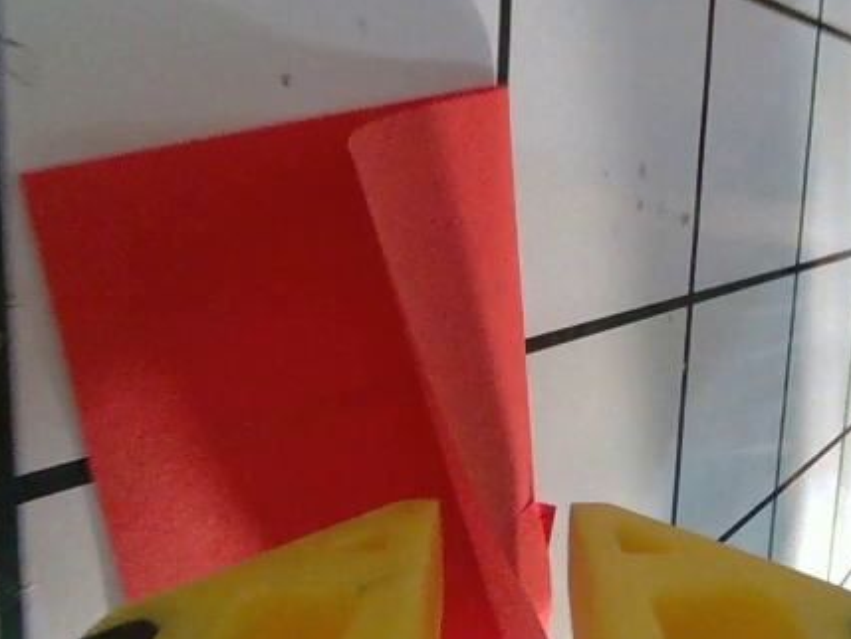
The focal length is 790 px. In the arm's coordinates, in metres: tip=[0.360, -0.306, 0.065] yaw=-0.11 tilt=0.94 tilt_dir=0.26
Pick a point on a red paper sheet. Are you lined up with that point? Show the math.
Red paper sheet: pixel (288, 298)
Going straight down, the gripper lands at: (234, 428)
Error right in the image: about 0.012 m
Error up in the image: about 0.019 m
Image right, in the arm's axes = (cos(yaw), sin(yaw)) = (cos(-0.11), sin(-0.11)) = (0.994, -0.110)
Image up, in the arm's axes = (-sin(yaw), cos(yaw)) = (0.110, 0.994)
Move = error right * image right + error up * image up = 0.012 * (0.994, -0.110) + 0.019 * (0.110, 0.994) = (0.014, 0.018) m
Goal = tip + move = (0.360, -0.306) + (0.014, 0.018) = (0.374, -0.288) m
Distance to move = sqrt(0.014^2 + 0.018^2) = 0.023 m
Lined up (within 0.02 m)? 0.023 >= 0.02, so no
